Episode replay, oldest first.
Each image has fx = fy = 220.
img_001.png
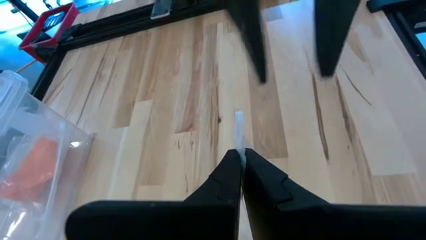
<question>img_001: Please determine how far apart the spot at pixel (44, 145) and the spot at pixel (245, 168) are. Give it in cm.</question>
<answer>39.2 centimeters.</answer>
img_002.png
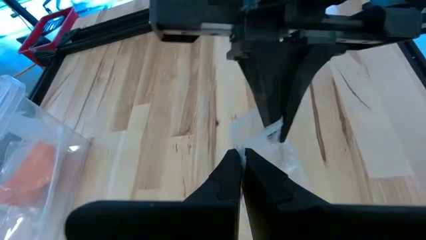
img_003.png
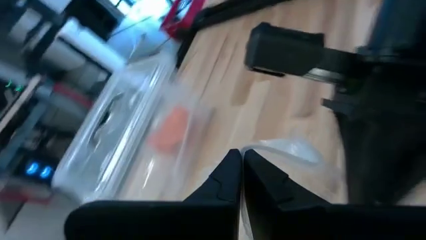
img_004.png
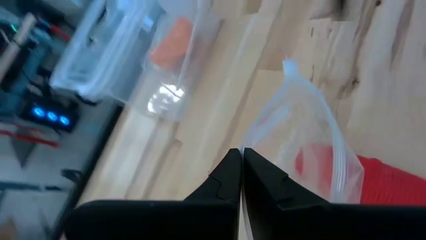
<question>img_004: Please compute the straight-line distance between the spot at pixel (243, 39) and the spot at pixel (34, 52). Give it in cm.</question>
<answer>327.7 centimeters.</answer>
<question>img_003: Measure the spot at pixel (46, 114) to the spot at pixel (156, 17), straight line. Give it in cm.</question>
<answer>210.7 centimeters.</answer>
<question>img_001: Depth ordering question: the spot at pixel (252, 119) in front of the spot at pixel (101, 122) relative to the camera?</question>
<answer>Yes.</answer>
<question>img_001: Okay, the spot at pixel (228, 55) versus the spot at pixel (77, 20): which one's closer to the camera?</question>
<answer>The spot at pixel (228, 55).</answer>
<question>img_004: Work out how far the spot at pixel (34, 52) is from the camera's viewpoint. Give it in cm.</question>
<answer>261.9 centimeters.</answer>
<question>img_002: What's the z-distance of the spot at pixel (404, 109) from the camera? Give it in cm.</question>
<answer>27.0 centimeters.</answer>
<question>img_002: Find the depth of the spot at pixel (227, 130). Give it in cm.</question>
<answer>33.0 centimeters.</answer>
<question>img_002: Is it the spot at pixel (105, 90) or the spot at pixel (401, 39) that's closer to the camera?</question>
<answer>The spot at pixel (401, 39).</answer>
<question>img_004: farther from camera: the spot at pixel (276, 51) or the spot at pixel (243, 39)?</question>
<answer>The spot at pixel (243, 39).</answer>
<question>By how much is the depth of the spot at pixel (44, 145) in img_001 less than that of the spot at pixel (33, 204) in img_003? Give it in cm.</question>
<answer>230.6 centimeters.</answer>
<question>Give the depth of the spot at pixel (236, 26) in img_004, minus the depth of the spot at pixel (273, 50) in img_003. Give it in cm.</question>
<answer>29.1 centimeters.</answer>
